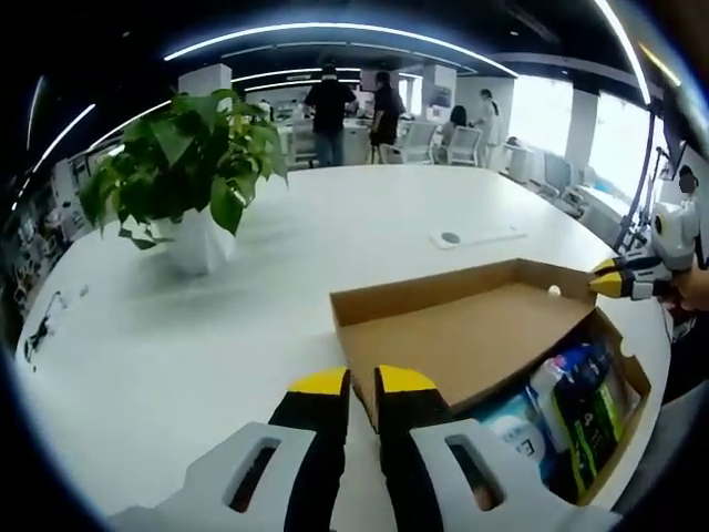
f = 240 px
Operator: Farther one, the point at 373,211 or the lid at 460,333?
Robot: The point at 373,211 is farther.
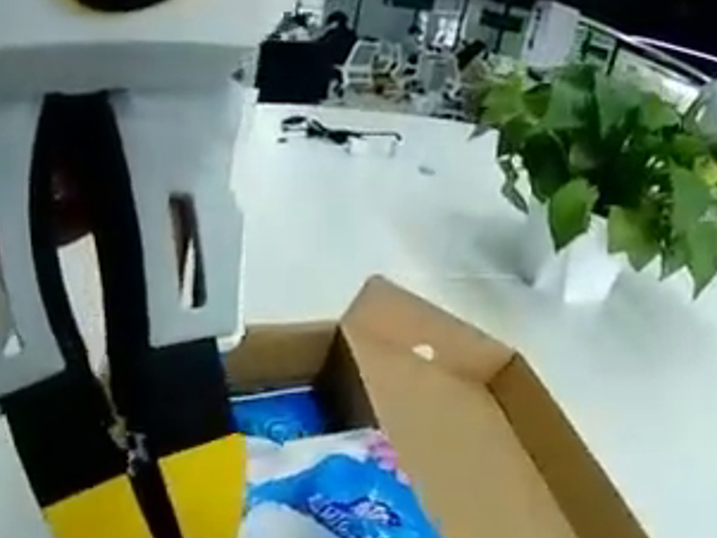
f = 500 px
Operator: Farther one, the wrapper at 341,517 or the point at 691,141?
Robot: The point at 691,141 is farther.
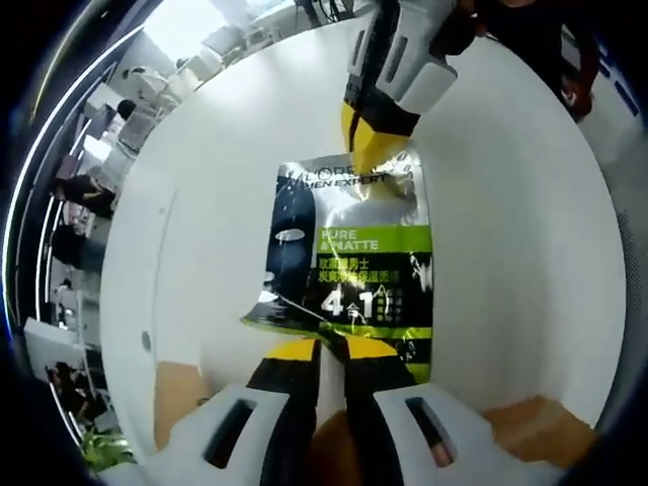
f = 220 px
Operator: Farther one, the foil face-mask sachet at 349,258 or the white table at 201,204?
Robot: The white table is farther.
